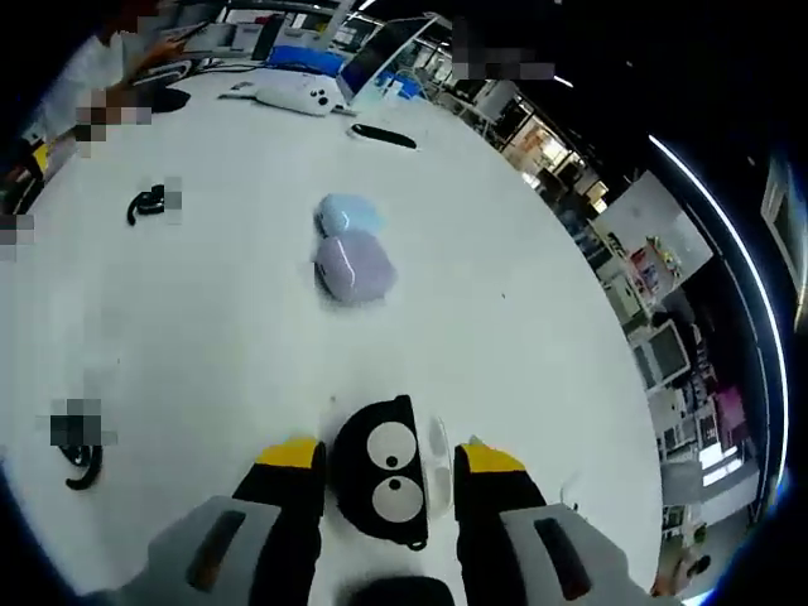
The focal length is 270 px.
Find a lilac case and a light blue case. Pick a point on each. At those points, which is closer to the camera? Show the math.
Lilac case: pixel (355, 268), depth ≈ 16.4 cm
Light blue case: pixel (344, 211), depth ≈ 18.9 cm
Depths: 16.4 < 18.9
Closer: lilac case
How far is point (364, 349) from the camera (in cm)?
16.2
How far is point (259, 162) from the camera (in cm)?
20.7
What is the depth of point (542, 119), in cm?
355.1
